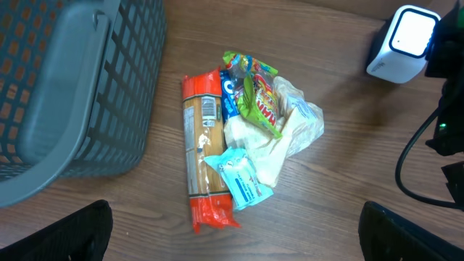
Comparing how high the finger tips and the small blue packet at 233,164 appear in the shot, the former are lower.
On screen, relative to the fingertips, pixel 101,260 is lower.
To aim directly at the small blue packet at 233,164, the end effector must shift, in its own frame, down.
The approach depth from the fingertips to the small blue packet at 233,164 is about 25.7 cm.
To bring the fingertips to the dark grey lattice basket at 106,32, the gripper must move 12.6 cm to the left, 5.7 cm up and 18.3 cm forward.
